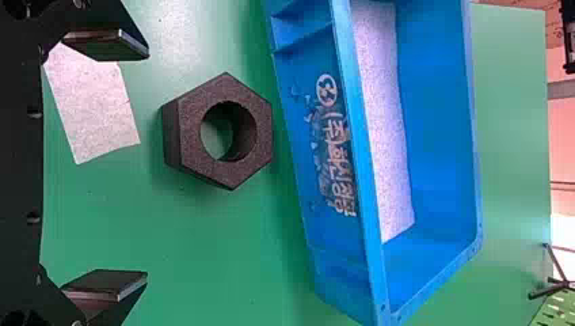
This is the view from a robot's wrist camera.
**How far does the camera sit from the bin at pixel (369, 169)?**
Somewhere near 26.4 cm.

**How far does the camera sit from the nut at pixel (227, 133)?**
Somewhere near 29.6 cm.

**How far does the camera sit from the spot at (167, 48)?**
Somewhere near 26.2 cm.

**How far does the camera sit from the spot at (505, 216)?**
Somewhere near 72.0 cm.

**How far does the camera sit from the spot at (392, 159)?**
Somewhere near 43.3 cm.

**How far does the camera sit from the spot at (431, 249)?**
Somewhere near 39.9 cm.

